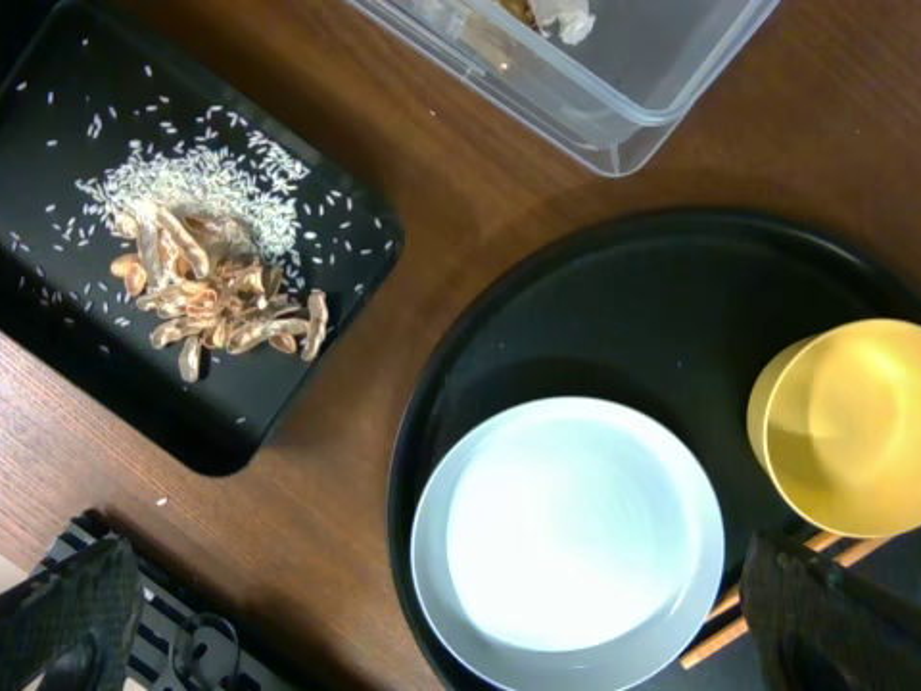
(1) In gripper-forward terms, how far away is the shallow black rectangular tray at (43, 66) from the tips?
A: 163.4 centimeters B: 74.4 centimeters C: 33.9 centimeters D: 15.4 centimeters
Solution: C
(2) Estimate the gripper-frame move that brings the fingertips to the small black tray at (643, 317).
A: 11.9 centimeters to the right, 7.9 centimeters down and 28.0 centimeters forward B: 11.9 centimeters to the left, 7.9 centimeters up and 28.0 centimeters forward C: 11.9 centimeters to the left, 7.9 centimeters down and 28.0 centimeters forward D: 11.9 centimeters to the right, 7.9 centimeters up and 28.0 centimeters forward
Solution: A
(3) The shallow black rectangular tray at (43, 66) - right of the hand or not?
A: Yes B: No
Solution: B
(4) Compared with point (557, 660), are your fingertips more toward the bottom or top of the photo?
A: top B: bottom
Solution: A
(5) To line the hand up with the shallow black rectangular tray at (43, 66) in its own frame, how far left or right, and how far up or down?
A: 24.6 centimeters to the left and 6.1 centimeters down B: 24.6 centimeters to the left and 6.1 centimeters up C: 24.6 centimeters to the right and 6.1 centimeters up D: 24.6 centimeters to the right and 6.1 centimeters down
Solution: B
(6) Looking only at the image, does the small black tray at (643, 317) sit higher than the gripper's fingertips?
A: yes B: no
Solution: A
